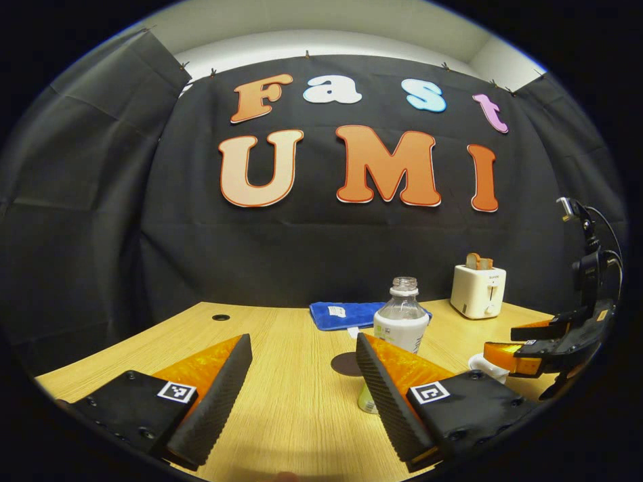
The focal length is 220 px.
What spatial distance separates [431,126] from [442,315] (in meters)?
0.778

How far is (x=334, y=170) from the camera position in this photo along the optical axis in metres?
0.672

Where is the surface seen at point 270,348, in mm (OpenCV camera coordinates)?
(-110, 275, 423)

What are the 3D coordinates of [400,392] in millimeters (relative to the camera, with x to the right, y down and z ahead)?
(36, 75, 68)

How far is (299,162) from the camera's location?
2.204 ft

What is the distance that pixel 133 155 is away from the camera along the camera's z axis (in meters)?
0.524

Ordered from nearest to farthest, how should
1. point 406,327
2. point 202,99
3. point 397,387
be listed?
point 397,387
point 406,327
point 202,99

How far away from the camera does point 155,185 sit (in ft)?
2.067

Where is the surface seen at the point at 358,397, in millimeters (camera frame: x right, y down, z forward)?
(63, 268, 245)

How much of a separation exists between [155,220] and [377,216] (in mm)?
802

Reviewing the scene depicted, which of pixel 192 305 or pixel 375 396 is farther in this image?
pixel 192 305

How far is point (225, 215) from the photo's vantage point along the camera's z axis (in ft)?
2.239

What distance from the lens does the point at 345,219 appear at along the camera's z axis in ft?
2.238

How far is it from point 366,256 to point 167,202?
0.752 metres

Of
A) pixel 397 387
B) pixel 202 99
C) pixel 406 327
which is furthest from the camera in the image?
pixel 202 99

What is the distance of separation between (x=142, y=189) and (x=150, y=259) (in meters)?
0.316

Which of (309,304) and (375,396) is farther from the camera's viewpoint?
(309,304)

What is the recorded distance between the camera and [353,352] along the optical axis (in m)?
0.412

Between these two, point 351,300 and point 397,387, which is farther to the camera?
point 351,300

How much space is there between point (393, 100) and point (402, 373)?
36.80 inches

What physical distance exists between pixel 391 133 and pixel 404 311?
0.704m

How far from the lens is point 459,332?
1.466ft

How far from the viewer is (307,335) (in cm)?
50.8
